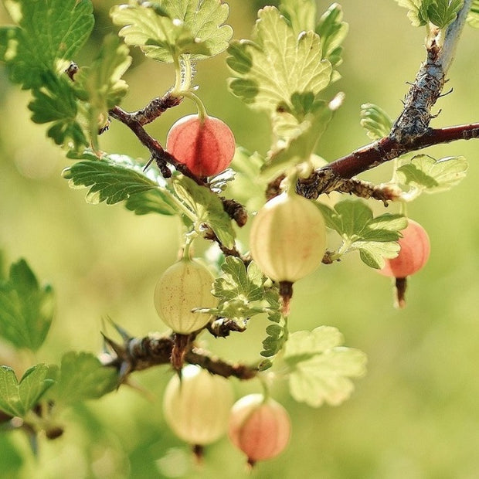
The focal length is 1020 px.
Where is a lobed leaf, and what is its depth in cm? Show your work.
Pixel: (120, 185)
Endpoints: (65, 168), (174, 204)
Size in pixels = √((174 − 65)² + (204 − 168)²) = 115 px
Real size ≈ 2.6 cm
Depth = focal length × real size / size in pixels = 1020 × 2.6 / 115 = 23.1 cm
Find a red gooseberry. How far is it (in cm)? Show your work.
Pixel: (202, 144)
Endpoints: (169, 130), (232, 157)
Size in pixels = √((232 − 169)² + (157 − 130)²) = 69 px
Real size ≈ 1.5 cm
Depth = focal length × real size / size in pixels = 1020 × 1.5 / 69 = 22.2 cm
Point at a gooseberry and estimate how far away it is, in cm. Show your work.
Pixel: (288, 238)
Endpoints: (283, 280), (293, 193)
Size in pixels = √((293 − 283)² + (280 − 193)²) = 88 px
Real size ≈ 1.7 cm
Depth = focal length × real size / size in pixels = 1020 × 1.7 / 88 = 19.7 cm
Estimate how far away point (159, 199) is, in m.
0.245
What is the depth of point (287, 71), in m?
0.212
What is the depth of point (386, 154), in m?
0.219
